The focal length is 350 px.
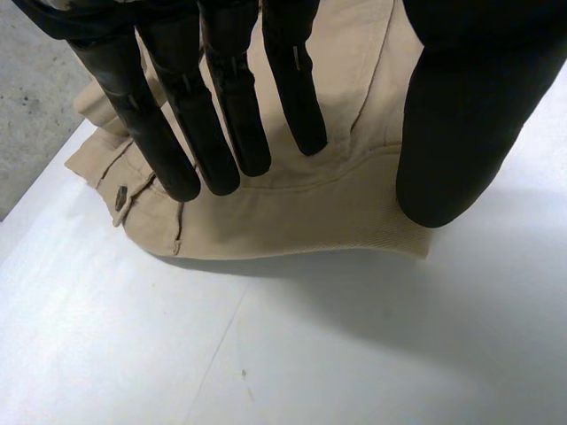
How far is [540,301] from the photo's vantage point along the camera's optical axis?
0.111 m

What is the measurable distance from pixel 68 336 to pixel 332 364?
0.182 meters

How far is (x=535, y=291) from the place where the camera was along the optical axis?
4.47 inches

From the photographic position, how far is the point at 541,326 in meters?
0.107

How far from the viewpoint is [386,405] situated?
0.112 meters

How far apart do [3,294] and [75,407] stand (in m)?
0.227

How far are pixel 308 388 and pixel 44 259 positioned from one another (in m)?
0.302

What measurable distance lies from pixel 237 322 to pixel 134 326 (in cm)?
7.2

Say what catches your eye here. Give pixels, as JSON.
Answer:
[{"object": "button", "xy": [120, 197]}, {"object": "tan garment", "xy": [292, 222]}]

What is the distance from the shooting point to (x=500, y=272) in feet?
0.397

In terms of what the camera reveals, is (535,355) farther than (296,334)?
No

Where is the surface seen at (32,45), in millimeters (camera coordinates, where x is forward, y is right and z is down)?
(529, -386, -261)

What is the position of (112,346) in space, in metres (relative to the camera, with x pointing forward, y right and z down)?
(0.189, -0.095, 0.072)

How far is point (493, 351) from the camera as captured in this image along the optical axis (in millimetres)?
109

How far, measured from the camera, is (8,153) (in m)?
0.515

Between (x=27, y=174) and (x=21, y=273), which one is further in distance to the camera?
(x=27, y=174)

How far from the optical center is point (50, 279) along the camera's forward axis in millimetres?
284

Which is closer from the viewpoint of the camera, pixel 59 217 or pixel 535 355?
pixel 535 355
